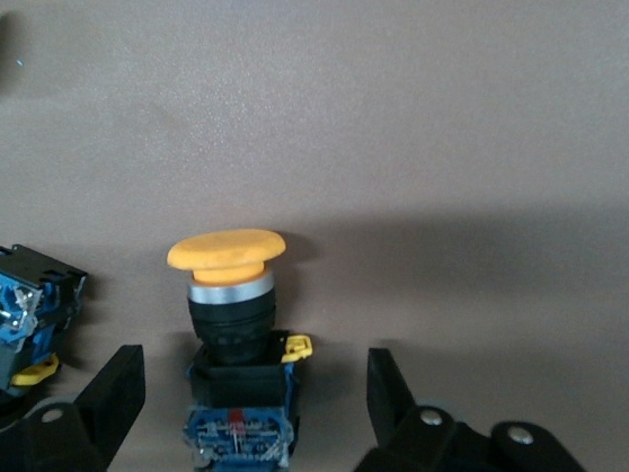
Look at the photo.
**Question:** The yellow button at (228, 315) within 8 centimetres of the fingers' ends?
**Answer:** yes

